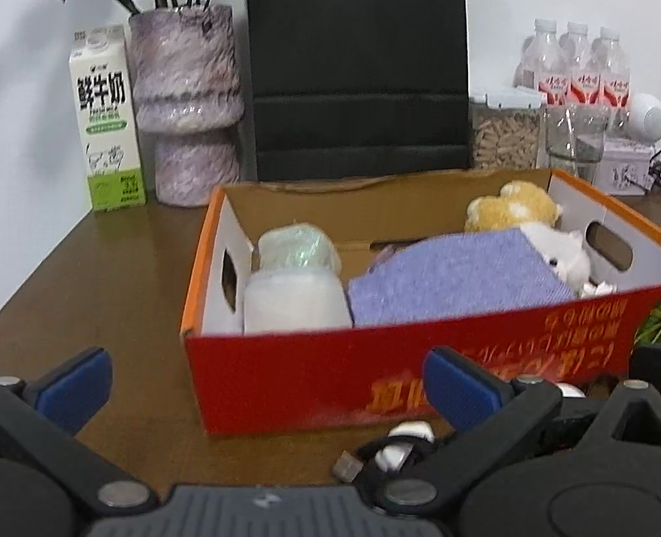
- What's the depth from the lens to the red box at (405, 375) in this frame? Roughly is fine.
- about 10 inches
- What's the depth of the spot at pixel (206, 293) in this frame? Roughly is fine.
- about 10 inches
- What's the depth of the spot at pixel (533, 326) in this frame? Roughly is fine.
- about 9 inches
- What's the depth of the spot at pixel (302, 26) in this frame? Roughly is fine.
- about 20 inches
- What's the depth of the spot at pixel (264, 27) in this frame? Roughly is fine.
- about 20 inches
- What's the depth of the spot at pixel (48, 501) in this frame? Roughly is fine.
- about 2 inches
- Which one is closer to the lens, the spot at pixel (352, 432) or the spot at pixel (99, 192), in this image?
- the spot at pixel (352, 432)
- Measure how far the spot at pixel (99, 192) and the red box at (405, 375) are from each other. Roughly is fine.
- about 19 inches
